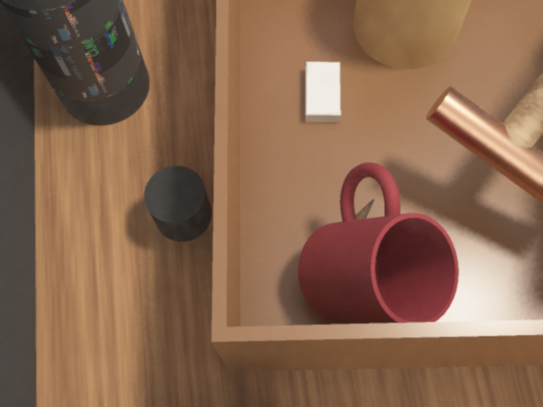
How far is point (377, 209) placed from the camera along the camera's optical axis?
1.717 ft

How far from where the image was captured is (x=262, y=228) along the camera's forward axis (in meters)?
0.520

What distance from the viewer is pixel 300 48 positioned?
0.579 metres

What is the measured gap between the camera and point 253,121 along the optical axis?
1.818 ft

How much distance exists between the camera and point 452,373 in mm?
480

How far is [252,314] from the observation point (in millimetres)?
496

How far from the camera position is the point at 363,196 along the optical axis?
1.731ft

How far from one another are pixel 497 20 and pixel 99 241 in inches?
14.97

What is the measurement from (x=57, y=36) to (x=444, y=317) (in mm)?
330

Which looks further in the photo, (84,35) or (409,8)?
(409,8)

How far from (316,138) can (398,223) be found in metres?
0.129

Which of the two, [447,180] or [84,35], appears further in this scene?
[447,180]

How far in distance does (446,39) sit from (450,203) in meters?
0.132

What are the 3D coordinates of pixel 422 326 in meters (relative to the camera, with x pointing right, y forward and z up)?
(0.083, 0.373, -0.067)

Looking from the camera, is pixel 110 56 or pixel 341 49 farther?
pixel 341 49

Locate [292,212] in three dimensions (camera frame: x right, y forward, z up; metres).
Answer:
(0.016, 0.524, -0.007)

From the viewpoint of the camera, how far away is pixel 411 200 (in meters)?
0.526
